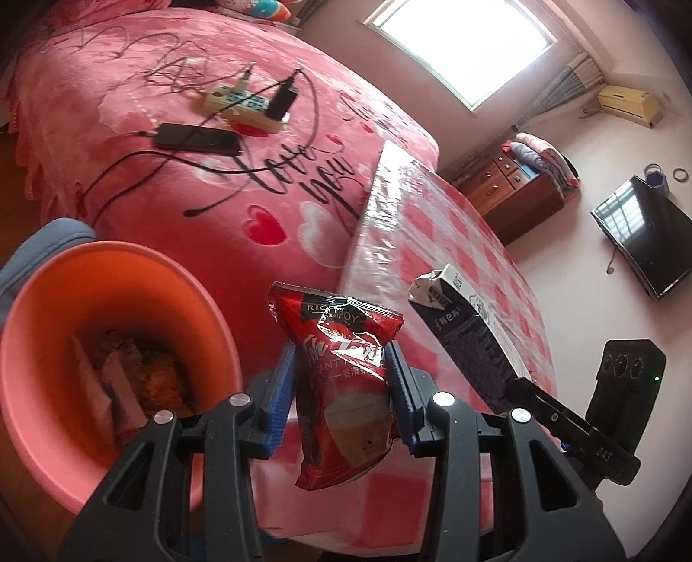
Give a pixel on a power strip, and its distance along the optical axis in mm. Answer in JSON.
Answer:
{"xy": [242, 104], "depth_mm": 385}

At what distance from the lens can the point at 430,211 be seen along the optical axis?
0.388m

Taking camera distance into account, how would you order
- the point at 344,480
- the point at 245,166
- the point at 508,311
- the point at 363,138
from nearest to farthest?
the point at 344,480 → the point at 245,166 → the point at 508,311 → the point at 363,138

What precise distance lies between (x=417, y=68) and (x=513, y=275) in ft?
7.916

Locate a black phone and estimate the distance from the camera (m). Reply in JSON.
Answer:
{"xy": [199, 138], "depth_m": 0.306}

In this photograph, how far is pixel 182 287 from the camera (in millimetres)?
191

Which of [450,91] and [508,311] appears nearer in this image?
[508,311]

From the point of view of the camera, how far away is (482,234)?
52.5cm

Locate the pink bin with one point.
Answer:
(56, 346)

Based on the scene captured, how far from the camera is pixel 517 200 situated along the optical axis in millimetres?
1400

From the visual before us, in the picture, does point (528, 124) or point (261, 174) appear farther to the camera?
point (528, 124)

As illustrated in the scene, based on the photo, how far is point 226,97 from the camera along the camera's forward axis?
36.6 cm

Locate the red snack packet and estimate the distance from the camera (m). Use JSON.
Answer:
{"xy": [346, 381], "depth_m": 0.096}

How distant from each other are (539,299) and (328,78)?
145.7cm

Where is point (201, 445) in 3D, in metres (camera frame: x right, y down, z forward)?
(-0.043, 0.050, 0.062)

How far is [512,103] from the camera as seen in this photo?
5.571ft

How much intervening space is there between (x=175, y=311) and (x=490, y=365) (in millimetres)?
256

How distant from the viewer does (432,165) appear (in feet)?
3.213

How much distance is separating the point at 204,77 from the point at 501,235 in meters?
1.869

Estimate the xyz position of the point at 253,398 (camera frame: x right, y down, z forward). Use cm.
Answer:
(-3.0, 3.9, 7.9)

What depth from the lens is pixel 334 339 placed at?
11.1 cm

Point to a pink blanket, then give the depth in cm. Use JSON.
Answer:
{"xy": [173, 203], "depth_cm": 24.2}
